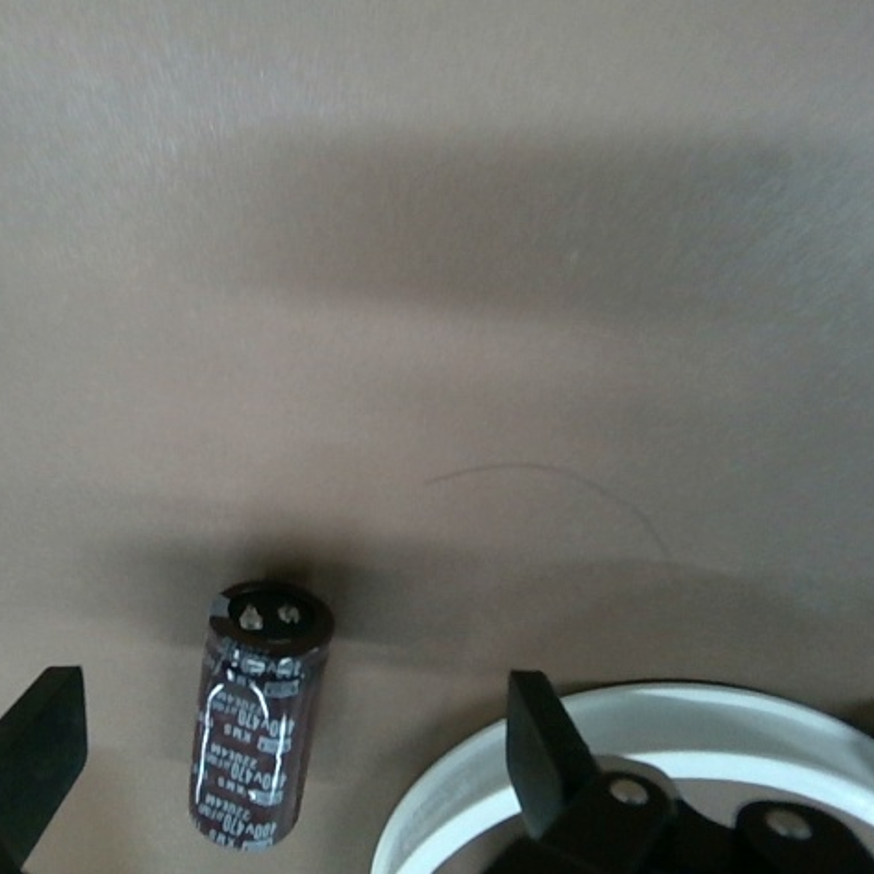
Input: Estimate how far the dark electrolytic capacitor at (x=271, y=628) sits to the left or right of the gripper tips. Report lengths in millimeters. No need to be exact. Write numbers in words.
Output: six millimetres to the left
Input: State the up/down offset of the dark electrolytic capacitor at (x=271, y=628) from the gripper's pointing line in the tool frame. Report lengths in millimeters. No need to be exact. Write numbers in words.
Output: eighteen millimetres up
